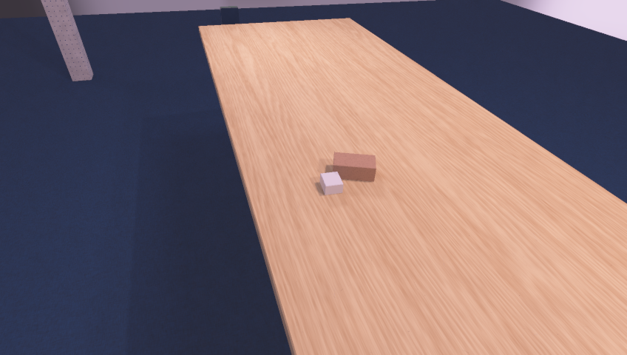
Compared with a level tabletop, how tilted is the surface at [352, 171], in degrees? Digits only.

90

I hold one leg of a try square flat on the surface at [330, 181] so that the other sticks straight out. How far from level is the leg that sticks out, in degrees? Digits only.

88

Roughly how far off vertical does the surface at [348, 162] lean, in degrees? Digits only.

89

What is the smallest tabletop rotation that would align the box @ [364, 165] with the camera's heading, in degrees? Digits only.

86

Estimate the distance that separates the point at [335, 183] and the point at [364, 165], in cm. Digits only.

8

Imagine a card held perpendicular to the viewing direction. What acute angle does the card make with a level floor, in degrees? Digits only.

52

